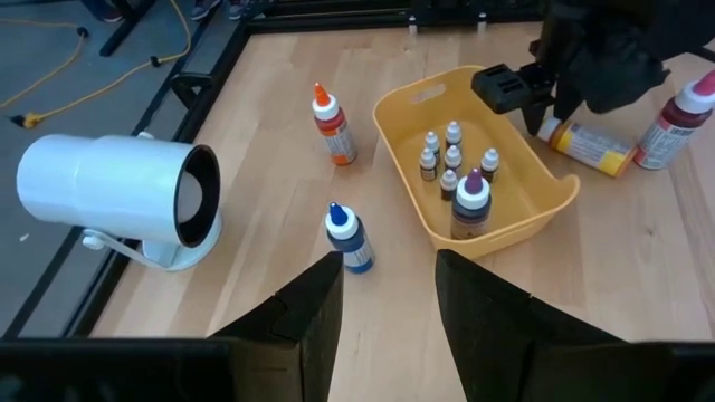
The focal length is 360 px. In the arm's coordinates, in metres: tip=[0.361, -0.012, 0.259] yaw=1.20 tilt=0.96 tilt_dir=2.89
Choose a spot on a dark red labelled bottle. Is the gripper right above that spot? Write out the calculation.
Dark red labelled bottle: pixel (676, 117)
Where the gripper would land: (423, 390)
Gap right in the picture ≈ 0.261 m
Gap up in the picture ≈ 0.211 m
Picture right, in the arm's axes = (cos(yaw), sin(yaw)) = (cos(1.20), sin(1.20)) = (0.362, 0.932)
Picture up, in the arm's axes = (-sin(yaw), cos(yaw)) = (-0.932, 0.362)
Move = gap right · picture right + gap up · picture up = 0.261 · (0.362, 0.932) + 0.211 · (-0.932, 0.362) = (-0.102, 0.320) m
Goal = tip + move = (0.361, -0.012) + (-0.102, 0.320) = (0.259, 0.308) m
Length of the move = √((-0.102)² + 0.320²) = 0.336 m
Lined up (within 0.02 m)? 0.336 ≥ 0.02, so no
